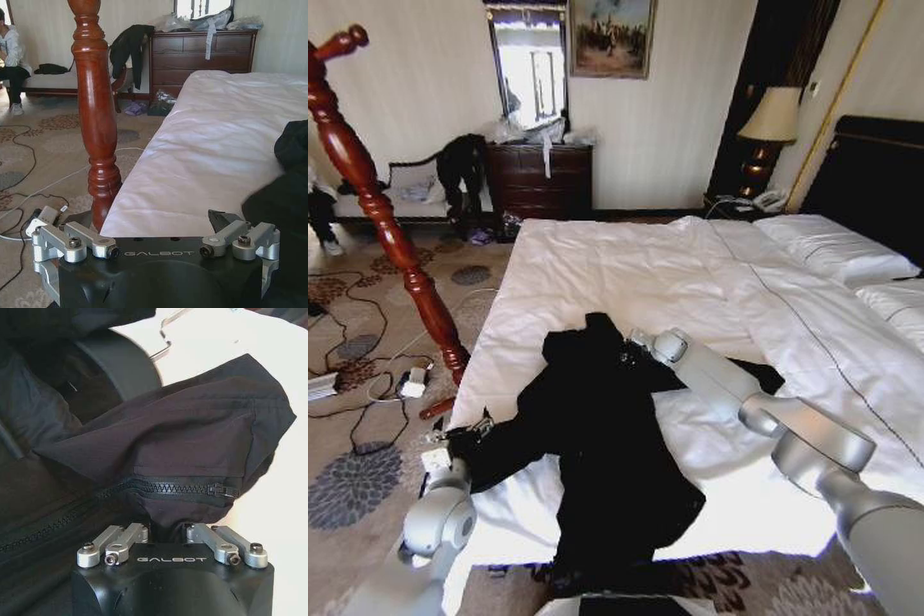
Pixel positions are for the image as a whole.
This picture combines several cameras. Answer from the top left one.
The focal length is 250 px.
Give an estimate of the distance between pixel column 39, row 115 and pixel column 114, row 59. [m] 1.132 m
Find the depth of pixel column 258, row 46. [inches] 126.4 in
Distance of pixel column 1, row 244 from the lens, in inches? 43.4 in
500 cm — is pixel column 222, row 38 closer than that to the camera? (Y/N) Y
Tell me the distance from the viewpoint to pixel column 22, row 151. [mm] 2032 mm
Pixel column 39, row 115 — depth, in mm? 3003 mm
